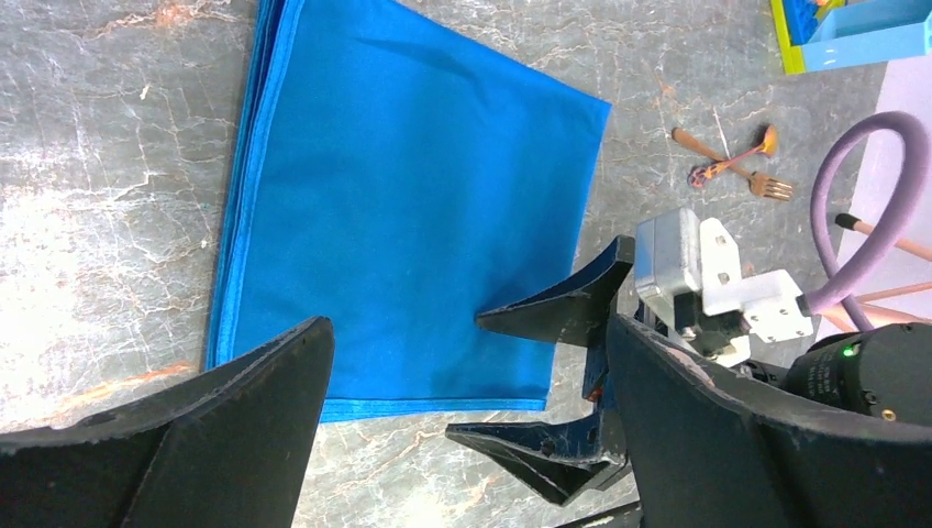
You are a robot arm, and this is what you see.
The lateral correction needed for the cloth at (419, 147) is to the left.
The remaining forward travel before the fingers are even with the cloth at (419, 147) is 15.6 centimeters.
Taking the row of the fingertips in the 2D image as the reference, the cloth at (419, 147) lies above it.
